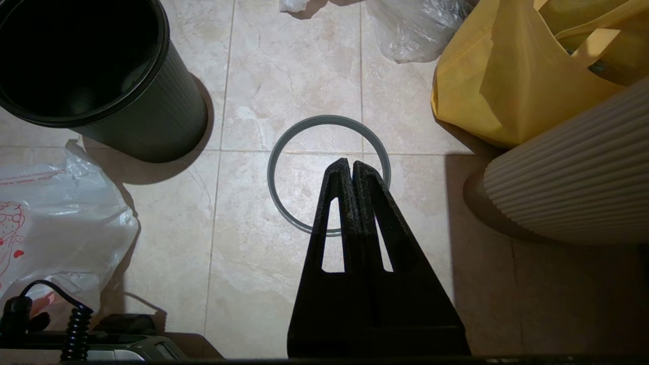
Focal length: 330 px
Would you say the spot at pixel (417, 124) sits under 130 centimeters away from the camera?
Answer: Yes
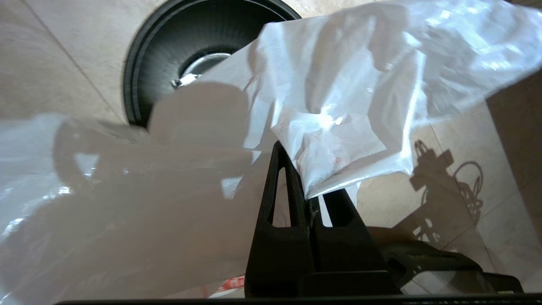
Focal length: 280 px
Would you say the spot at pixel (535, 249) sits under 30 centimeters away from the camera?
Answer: No
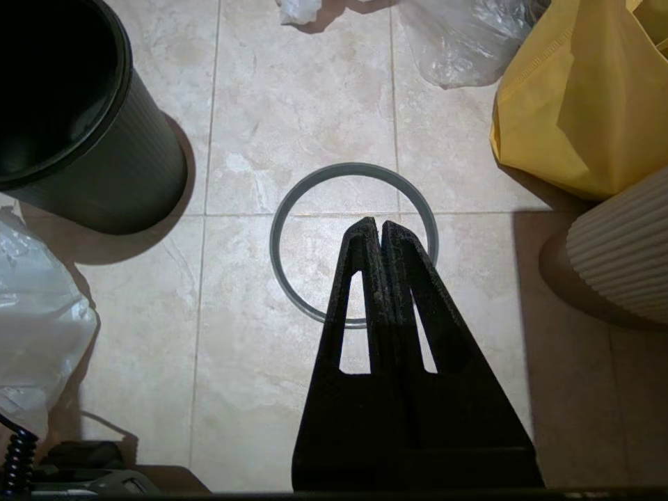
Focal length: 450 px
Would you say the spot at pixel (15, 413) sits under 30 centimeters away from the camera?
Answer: No
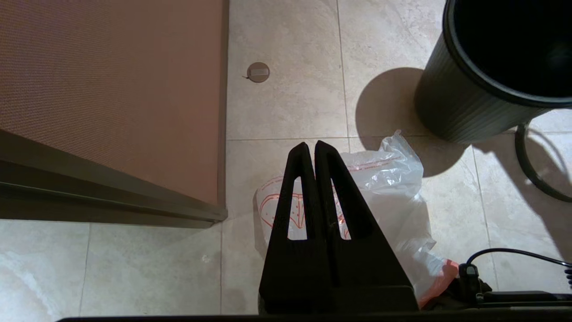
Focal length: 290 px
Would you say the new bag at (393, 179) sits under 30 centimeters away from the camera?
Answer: No
